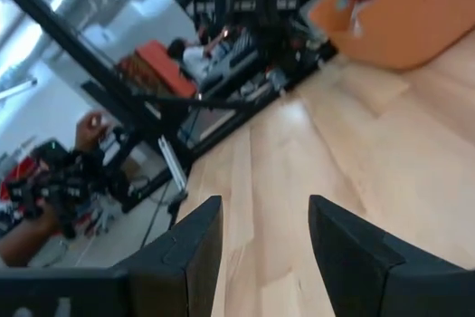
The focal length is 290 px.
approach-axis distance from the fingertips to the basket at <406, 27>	0.309 m
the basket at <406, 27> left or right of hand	right
